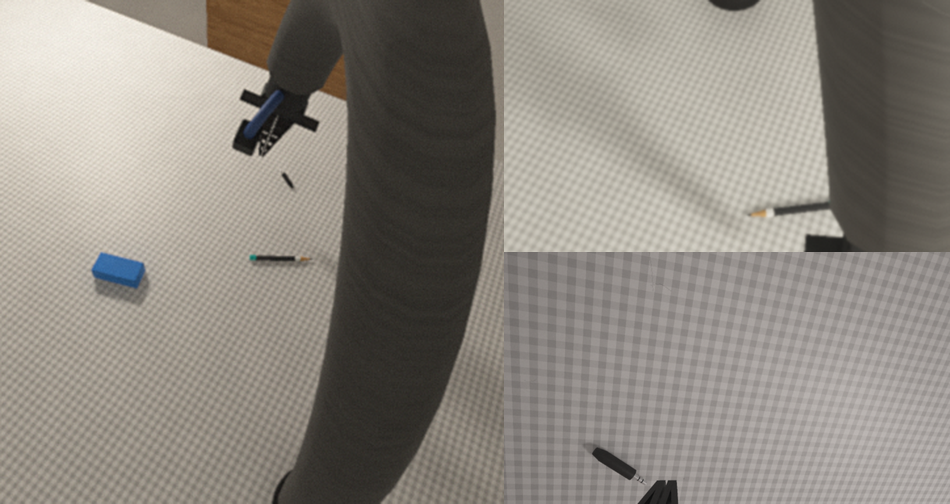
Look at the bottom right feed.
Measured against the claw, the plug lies left.
